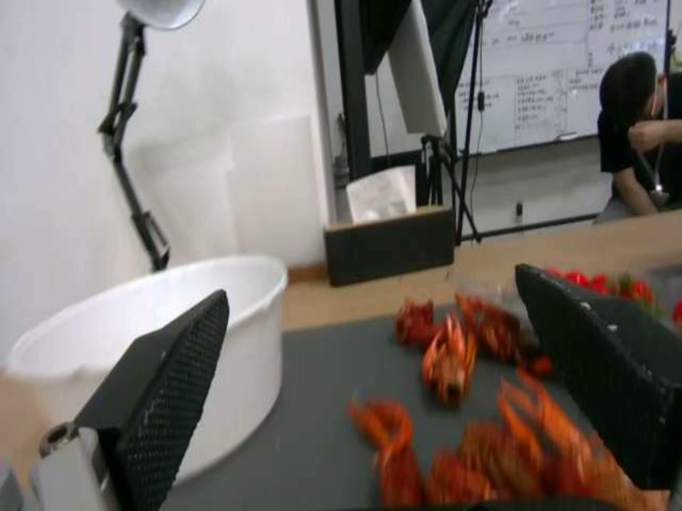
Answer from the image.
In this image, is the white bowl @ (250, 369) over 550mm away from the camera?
No.
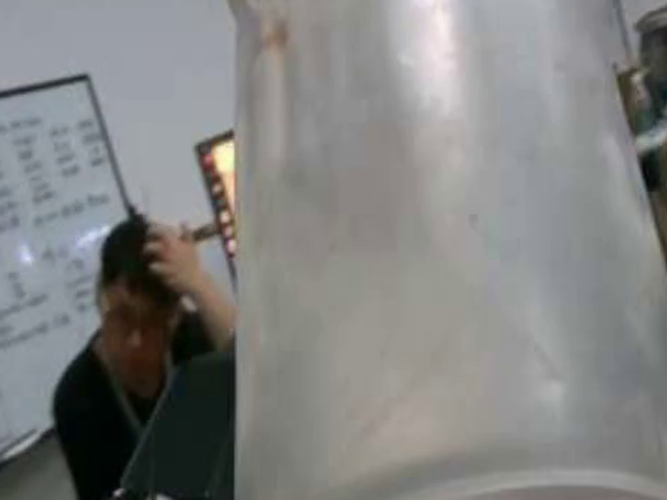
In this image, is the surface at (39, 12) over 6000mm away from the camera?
No.
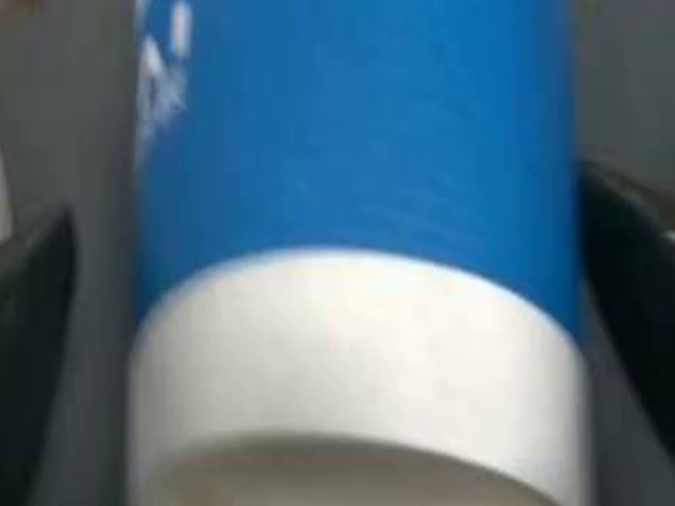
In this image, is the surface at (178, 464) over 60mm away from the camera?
Yes.
